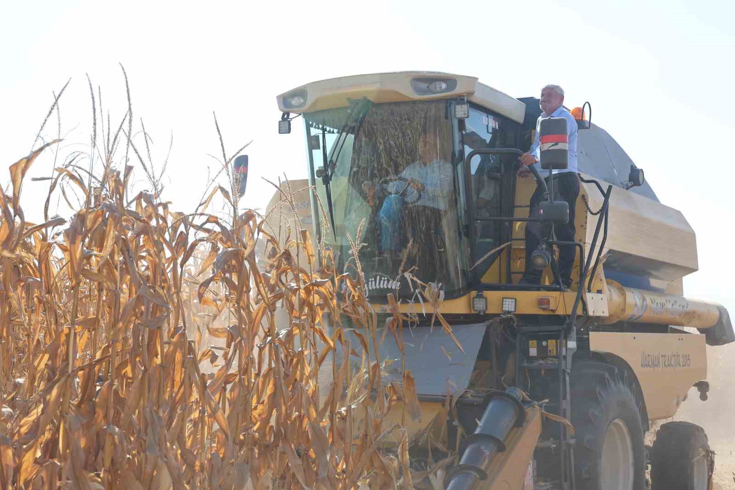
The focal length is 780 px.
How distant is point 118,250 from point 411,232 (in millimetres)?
2707

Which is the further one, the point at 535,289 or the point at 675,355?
the point at 675,355

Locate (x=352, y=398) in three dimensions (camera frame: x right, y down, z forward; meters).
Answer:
(-0.06, 0.62, 3.16)

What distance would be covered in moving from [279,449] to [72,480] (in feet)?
2.23

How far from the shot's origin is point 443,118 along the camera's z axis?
15.5 ft

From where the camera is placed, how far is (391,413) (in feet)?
14.6

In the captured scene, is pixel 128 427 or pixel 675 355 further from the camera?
pixel 675 355

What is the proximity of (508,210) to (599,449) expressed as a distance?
5.41ft

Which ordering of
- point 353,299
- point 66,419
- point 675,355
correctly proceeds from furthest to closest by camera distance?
1. point 675,355
2. point 353,299
3. point 66,419

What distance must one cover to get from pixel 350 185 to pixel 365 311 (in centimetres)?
212

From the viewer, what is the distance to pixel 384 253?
4.84 m

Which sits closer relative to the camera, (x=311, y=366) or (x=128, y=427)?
(x=128, y=427)

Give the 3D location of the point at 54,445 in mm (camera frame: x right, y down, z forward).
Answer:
(-901, 577, 2248)

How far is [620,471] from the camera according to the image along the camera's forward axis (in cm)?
497

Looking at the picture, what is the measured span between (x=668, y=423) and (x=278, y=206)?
4.38 m

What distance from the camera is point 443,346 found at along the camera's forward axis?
15.1 ft

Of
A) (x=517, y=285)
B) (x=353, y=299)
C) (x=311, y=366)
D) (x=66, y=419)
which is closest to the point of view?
(x=66, y=419)

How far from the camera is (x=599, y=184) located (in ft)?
17.4

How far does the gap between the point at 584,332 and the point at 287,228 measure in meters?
2.72

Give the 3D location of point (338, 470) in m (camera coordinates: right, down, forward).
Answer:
(-0.11, 0.83, 2.88)

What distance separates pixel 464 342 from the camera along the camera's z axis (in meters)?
4.60

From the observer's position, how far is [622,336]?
5203 millimetres

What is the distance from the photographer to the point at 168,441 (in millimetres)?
2236
